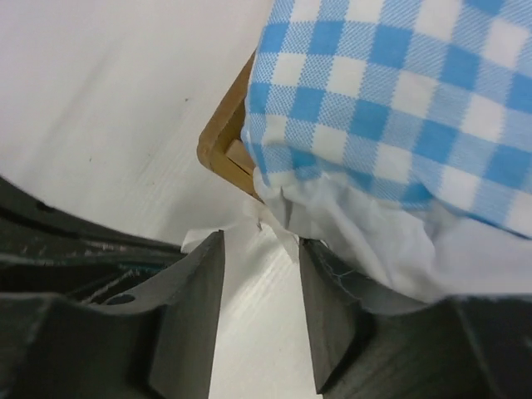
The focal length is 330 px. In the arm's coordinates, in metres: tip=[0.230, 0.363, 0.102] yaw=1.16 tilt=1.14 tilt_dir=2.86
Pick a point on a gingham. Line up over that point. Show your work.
Gingham: at (397, 96)
Where the gripper would land: (295, 251)
Gap right in the image ~ 0.056 m
Gap up in the image ~ 0.036 m
Image right, in the arm's axes = (cos(yaw), sin(yaw)) = (cos(1.16), sin(1.16)) = (0.399, 0.917)
Image up, in the arm's axes = (-sin(yaw), cos(yaw)) = (-0.917, 0.399)
Move = gap right * image right + gap up * image up = 0.056 * (0.399, 0.917) + 0.036 * (-0.917, 0.399) = (-0.011, 0.066) m
Target = tip + move = (0.230, 0.363) + (-0.011, 0.066) = (0.219, 0.429) m
Distance to move = sqrt((-0.011)**2 + 0.066**2) = 0.067 m
Already lined up (within 0.02 m)? 0.067 >= 0.02, so no
